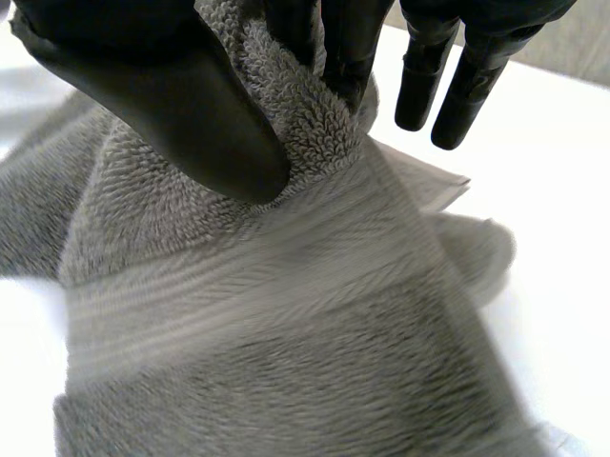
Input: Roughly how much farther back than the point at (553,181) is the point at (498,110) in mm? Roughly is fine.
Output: 99 mm
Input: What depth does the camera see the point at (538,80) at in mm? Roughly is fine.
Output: 550 mm
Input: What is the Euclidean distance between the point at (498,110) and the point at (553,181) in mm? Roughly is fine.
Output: 138 mm
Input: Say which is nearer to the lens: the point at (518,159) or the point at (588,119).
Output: the point at (518,159)
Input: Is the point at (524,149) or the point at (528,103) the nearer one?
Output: the point at (524,149)
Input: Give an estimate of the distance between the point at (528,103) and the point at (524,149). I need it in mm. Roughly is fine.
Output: 129 mm
